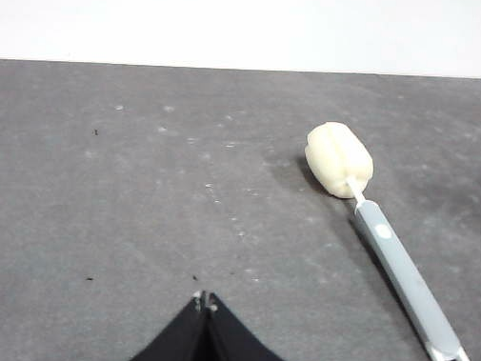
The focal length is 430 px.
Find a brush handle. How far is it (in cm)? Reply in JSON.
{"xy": [442, 344], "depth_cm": 26.8}
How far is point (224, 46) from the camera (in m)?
0.74
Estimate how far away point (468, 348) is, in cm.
28.2
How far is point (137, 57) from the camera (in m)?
0.72
